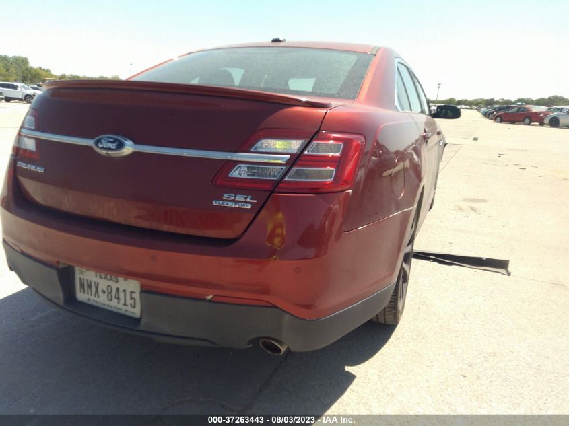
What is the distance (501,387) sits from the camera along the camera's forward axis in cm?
246

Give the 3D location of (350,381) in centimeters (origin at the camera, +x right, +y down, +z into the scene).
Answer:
(34, 86, 247)

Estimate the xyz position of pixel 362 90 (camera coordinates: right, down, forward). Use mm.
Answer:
(392, -616, 2430)

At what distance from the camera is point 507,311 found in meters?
3.37

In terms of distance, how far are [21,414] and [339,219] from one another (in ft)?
5.25

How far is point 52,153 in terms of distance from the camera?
2.12 m

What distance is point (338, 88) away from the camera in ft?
8.00

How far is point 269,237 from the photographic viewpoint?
1.77m

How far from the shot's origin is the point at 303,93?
239 cm

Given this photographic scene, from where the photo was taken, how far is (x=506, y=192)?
7996mm

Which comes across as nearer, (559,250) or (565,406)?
(565,406)

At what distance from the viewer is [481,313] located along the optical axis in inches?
130

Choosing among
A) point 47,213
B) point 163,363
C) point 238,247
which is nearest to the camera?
point 238,247

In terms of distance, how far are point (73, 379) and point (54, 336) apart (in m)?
0.48

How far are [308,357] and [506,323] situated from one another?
1.43 metres

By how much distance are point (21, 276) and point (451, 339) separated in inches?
94.7

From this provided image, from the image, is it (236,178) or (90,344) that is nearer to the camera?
(236,178)

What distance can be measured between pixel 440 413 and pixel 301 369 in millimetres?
714

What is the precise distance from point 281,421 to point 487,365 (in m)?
1.25

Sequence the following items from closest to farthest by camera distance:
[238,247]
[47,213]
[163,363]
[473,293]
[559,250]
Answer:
[238,247], [47,213], [163,363], [473,293], [559,250]

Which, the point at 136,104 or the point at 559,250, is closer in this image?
the point at 136,104

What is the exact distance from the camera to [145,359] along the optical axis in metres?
2.56

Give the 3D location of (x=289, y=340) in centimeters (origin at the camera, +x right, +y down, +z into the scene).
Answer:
(2, 49, 187)
